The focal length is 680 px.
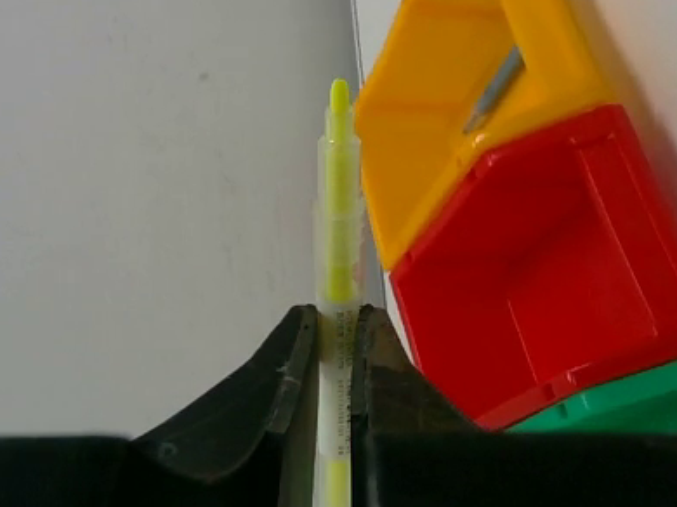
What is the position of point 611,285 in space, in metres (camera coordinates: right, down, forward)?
(0.146, 0.017, 0.355)

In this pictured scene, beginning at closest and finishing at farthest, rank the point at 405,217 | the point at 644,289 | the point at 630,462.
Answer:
the point at 630,462, the point at 644,289, the point at 405,217

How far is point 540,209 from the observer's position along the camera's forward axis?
14.58 inches

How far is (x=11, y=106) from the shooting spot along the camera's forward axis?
60.9 centimetres

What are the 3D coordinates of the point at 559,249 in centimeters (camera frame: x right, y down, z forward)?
(13.0, -0.3, 39.3)

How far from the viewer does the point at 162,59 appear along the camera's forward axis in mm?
652

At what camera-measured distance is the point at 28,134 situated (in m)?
0.613

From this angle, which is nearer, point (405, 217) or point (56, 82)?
point (405, 217)

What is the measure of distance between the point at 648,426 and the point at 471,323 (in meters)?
0.142

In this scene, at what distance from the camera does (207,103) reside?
0.664 m

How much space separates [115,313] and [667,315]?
19.55 inches

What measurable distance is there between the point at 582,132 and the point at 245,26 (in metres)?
0.455

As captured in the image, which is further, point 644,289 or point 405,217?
point 405,217

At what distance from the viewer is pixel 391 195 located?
456 mm

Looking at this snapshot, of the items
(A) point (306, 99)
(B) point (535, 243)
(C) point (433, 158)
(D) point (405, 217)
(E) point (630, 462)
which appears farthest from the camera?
(A) point (306, 99)

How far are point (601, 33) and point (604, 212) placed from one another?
113 millimetres

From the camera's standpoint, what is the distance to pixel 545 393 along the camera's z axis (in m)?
0.294

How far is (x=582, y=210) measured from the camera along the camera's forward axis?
371 millimetres

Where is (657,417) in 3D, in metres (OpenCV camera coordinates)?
(0.141, 0.073, 0.294)

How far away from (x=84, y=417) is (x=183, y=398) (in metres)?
0.089

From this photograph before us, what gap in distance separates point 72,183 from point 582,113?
0.473 m

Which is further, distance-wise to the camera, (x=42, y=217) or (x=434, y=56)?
(x=42, y=217)

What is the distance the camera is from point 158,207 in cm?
64.7
